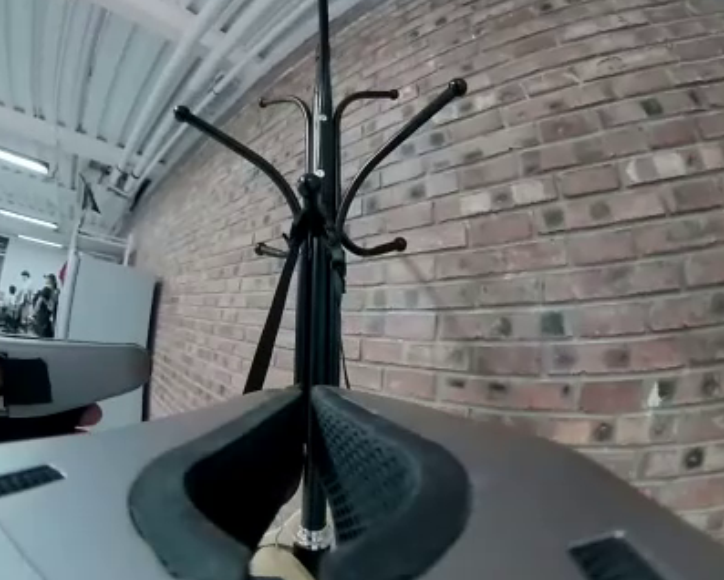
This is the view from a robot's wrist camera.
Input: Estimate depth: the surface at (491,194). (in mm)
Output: Approximately 504 mm.
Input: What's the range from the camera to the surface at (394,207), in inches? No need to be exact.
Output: 24 in, roughly.
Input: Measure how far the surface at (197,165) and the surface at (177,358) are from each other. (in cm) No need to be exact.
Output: The distance is about 121 cm.
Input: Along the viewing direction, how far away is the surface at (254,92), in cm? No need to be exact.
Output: Around 116 cm.
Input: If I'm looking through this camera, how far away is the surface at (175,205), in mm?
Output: Depth: 1571 mm.
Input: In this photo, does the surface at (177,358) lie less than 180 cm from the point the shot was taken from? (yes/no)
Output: yes
